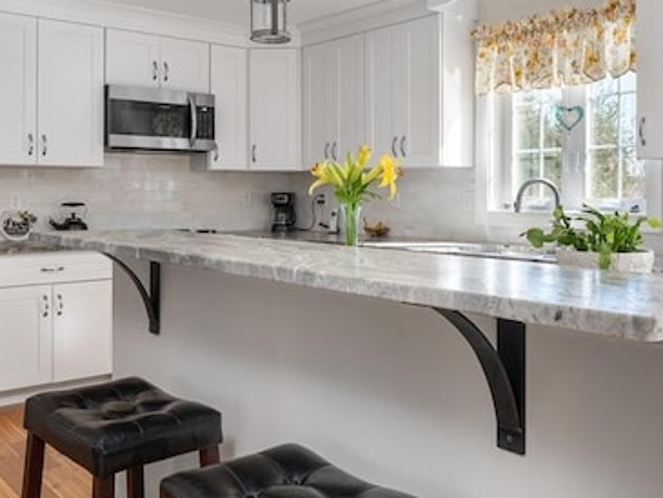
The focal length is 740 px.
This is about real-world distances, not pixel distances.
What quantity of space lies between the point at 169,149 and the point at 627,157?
9.46ft

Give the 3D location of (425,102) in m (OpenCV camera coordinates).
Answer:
(0.57, -0.88, 4.36)

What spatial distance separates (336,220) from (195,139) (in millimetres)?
1167

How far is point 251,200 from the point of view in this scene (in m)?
5.78

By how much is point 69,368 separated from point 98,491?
9.30 ft

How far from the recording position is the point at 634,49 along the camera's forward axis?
342 cm

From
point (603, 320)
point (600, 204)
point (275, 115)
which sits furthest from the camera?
point (275, 115)

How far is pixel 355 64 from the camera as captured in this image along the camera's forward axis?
485 cm

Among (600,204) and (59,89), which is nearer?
(600,204)

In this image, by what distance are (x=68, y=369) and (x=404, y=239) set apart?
2.16 m

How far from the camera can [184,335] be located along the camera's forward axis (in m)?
2.44

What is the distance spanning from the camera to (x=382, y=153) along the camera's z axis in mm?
4698

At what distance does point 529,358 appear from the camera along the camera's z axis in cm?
133

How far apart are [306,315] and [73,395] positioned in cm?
71

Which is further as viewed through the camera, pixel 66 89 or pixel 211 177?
pixel 211 177

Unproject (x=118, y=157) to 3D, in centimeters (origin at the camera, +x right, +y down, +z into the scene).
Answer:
(-146, -63, 513)

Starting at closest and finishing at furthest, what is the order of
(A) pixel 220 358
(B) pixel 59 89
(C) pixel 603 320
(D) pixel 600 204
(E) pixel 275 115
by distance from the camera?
(C) pixel 603 320, (A) pixel 220 358, (D) pixel 600 204, (B) pixel 59 89, (E) pixel 275 115

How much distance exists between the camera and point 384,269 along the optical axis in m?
1.34

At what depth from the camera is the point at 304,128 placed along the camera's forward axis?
538 centimetres

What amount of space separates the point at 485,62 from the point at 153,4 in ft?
6.88

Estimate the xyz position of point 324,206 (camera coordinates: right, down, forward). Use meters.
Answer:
(-0.05, -0.33, 5.65)

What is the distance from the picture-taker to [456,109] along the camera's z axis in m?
4.34

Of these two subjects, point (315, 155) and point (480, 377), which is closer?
point (480, 377)
